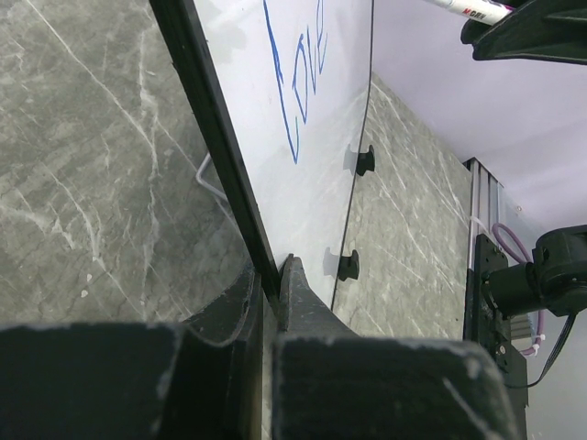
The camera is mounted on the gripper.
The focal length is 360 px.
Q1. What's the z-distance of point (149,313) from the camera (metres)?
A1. About 0.240 metres.

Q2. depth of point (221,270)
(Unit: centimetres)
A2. About 28.4 centimetres.

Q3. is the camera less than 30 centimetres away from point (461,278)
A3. No.

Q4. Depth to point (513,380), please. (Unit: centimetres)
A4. About 44.6 centimetres.

